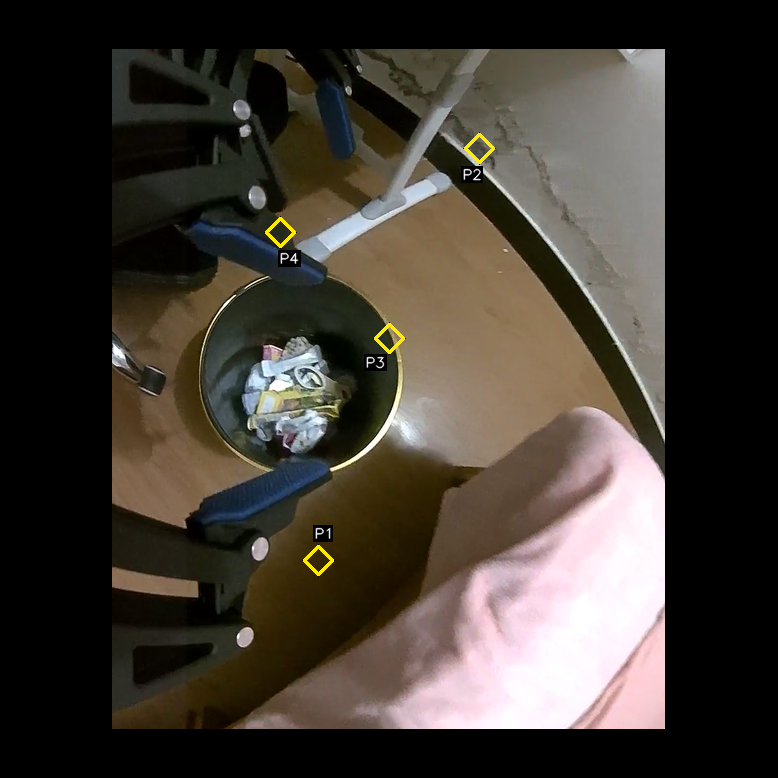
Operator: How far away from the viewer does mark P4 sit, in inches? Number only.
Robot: 3.4
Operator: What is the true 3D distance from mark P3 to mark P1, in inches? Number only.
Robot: 17.2
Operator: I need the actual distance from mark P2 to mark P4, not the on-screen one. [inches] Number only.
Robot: 34.3
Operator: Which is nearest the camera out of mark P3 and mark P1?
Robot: mark P3
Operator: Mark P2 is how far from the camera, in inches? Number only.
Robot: 26.1
